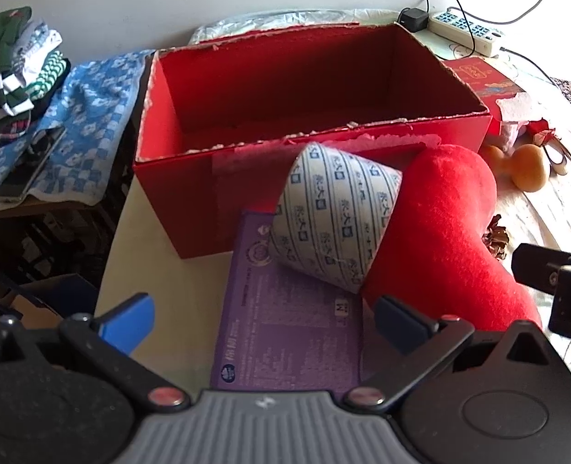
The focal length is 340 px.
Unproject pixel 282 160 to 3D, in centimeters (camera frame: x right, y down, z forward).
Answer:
(-0.2, -4.8, 22.3)

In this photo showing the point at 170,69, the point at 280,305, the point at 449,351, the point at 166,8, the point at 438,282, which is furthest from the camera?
the point at 166,8

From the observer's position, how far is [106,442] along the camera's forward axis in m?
0.044

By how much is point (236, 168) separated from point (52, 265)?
989 mm

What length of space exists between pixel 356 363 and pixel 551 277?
0.414 feet

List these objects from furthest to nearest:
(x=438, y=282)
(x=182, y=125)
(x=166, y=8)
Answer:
(x=166, y=8) → (x=182, y=125) → (x=438, y=282)

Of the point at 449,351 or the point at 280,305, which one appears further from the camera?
the point at 280,305

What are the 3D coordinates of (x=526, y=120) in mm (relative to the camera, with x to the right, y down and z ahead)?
(245, -107, 266)

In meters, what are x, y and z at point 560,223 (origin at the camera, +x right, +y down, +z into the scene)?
(0.326, -0.005, 0.305)

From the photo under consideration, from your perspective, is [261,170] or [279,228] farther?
[261,170]

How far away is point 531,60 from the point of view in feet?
1.634

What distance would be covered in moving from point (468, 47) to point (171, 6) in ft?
2.005

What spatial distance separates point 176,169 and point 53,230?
1.053m

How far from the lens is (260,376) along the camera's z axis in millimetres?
188

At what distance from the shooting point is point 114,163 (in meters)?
0.435

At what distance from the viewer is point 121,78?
522 mm

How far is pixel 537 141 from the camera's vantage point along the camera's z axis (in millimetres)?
346

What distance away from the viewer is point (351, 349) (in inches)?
7.78

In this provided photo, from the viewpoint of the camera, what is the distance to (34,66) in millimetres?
443

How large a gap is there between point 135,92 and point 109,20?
269 mm

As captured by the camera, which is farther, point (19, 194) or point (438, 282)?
point (19, 194)

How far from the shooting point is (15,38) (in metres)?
0.375

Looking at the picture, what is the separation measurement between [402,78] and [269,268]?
0.912ft
